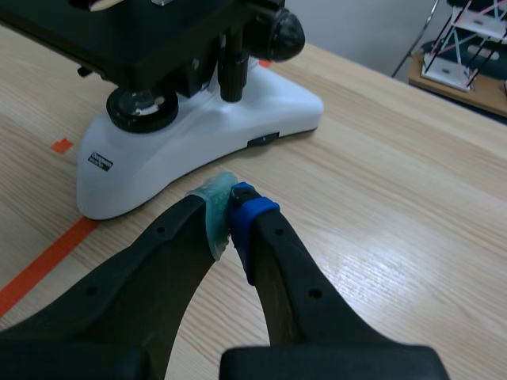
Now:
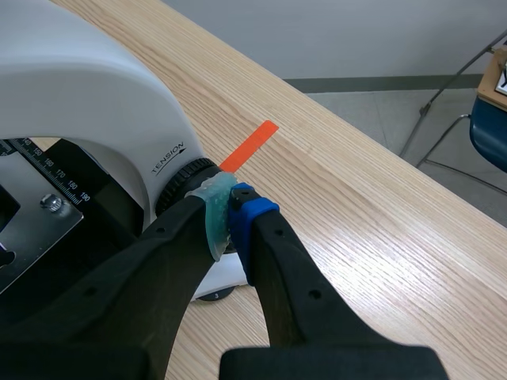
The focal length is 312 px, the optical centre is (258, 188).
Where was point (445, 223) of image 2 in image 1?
[415, 103]
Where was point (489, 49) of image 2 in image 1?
[409, 54]
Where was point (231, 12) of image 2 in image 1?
hidden
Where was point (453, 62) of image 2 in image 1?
[383, 72]
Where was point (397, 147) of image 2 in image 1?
hidden
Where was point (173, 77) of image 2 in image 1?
hidden
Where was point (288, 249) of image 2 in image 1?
on the gripper
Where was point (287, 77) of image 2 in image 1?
hidden
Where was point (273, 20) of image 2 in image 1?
hidden
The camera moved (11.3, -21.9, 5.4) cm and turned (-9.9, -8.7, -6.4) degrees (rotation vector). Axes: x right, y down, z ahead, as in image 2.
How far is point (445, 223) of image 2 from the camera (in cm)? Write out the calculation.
Match in image 1: (415, 103)
Lens distortion: small
Corrected for the turn = (415, 103) rotated by (9.9, 8.7, 6.4) degrees = (507, 54)
Parallax in y = 54 - 223 = -169 px
Pixels from centre = 54 - 188 = -134 px
Depth = (focal length * move down - pixels from centre * move ahead) / parallax = (312 * (-21.9) - (-134) * 5.4) / (-169) = (-6832.8 - (-723.6)) / (-169) = -6109.2 / (-169) = 36.1 cm
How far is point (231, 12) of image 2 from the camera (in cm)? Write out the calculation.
Match in image 1: hidden, so can't triangulate
Depth: about 98.5 cm
